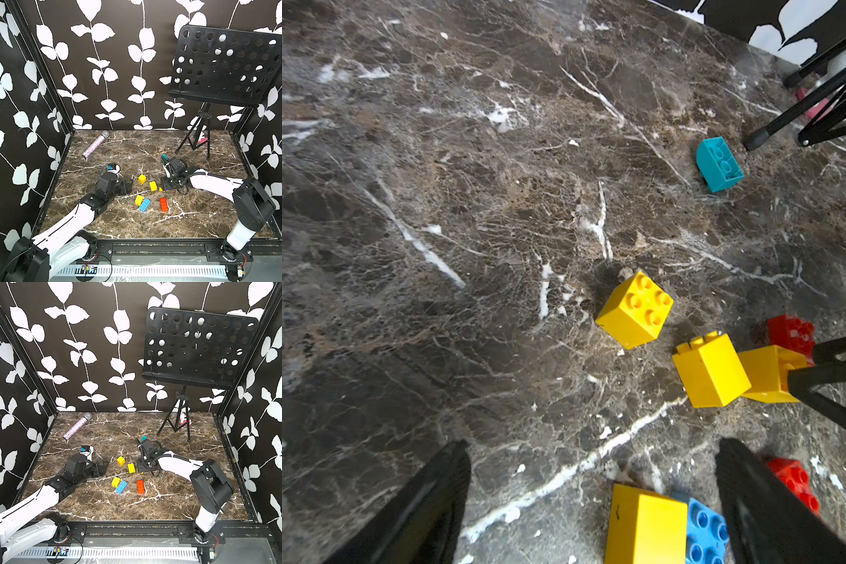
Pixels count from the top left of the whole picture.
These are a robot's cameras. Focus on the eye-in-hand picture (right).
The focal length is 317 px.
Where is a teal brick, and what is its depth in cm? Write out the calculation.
Location: (718, 164)
Edge pixels: (703, 141), (730, 187)
Span in the image = √((730 - 703)² + (187 - 141)²) = 53 px
Actual span ≈ 5.3 cm
Depth = focal length · actual span / span in the image = 317 · 5.3 / 53 = 31.7 cm
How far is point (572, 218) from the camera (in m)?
0.254
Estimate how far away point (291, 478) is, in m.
0.144
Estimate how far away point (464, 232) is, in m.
0.216
